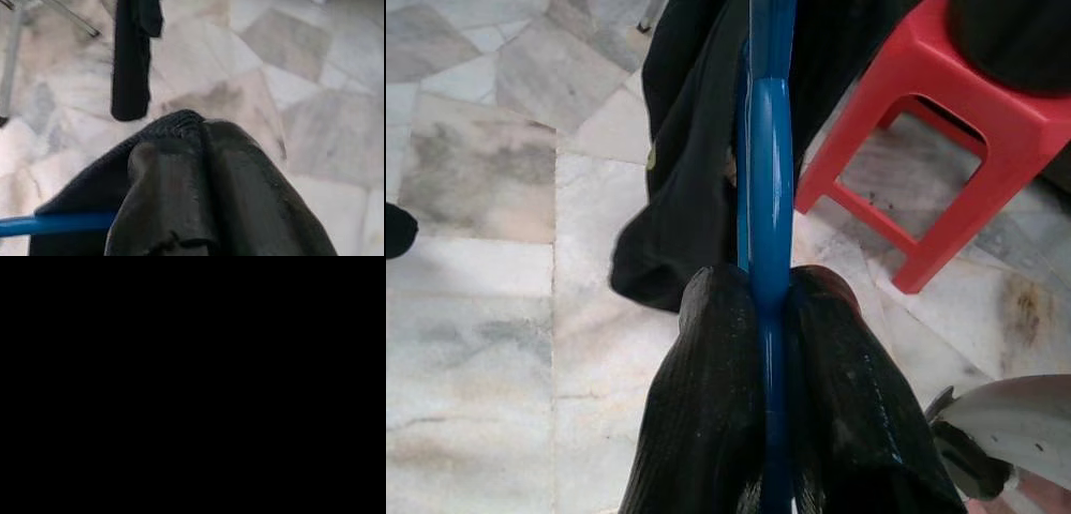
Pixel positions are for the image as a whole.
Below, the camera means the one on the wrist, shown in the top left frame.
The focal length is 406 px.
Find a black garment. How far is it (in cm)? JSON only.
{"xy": [136, 15], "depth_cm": 64.7}
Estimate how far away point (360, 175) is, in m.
0.981
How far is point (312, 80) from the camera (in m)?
1.167
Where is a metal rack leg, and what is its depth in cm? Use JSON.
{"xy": [15, 33], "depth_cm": 99.7}
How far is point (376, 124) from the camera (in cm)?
106.9
